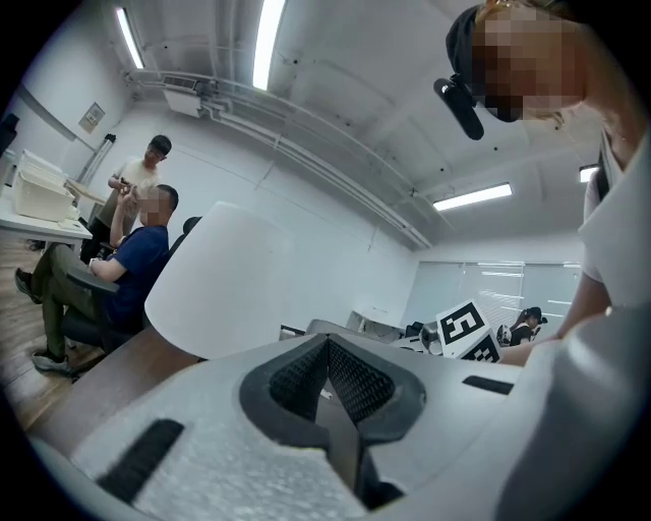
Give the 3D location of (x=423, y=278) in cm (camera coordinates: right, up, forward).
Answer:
(221.7, -43.1, 307.3)

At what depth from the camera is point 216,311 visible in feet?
0.436

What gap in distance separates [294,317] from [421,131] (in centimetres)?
378.0

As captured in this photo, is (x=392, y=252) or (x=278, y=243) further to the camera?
(x=392, y=252)

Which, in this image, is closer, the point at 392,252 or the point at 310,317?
the point at 310,317

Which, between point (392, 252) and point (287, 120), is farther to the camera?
point (392, 252)

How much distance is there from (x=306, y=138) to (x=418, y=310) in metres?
4.080

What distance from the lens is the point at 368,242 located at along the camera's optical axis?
3115mm

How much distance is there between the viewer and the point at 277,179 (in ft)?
8.071

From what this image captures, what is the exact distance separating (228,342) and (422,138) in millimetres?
3220

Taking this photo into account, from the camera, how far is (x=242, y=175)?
2.233 metres

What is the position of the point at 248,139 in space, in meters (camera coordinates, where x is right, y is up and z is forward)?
(-1.403, 2.211, 2.244)

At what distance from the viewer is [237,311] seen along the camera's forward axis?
145 millimetres

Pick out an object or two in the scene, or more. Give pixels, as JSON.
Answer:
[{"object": "person", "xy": [128, 261]}]

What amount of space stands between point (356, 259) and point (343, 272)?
0.377 metres

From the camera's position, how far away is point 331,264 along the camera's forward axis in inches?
110.50

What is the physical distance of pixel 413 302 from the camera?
3049mm

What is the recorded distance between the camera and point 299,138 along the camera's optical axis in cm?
236.9
